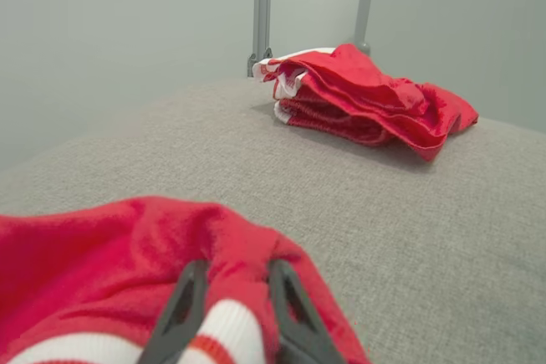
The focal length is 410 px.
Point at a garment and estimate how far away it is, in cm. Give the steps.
Location: (338, 97)
Edges: (352, 140), (373, 64)
Apparent size = √((373 − 352)² + (140 − 64)²) = 79 px
True size ≈ 6.4 cm
Depth = focal length × true size / apparent size = 410 × 6.4 / 79 = 33.2 cm
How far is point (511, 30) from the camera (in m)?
0.812
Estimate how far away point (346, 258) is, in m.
0.220
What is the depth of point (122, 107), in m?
0.781
